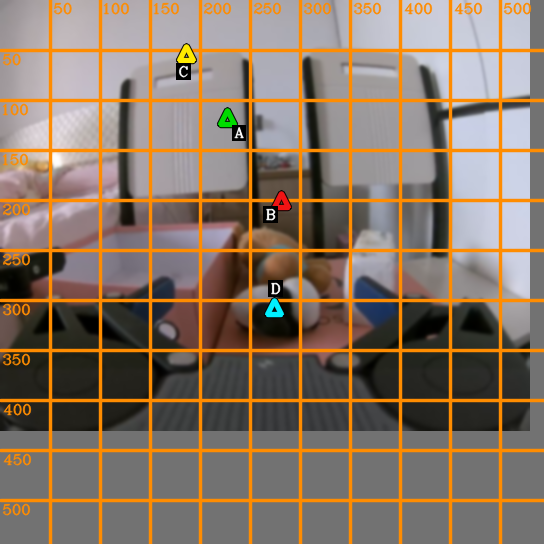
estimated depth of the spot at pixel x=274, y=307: 26.4 cm.
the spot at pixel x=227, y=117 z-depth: 58.6 cm.
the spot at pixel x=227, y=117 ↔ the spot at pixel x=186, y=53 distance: 110.8 cm.
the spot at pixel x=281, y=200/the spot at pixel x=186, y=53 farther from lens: The spot at pixel x=186, y=53.
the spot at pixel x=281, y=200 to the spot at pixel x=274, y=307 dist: 82.8 cm.
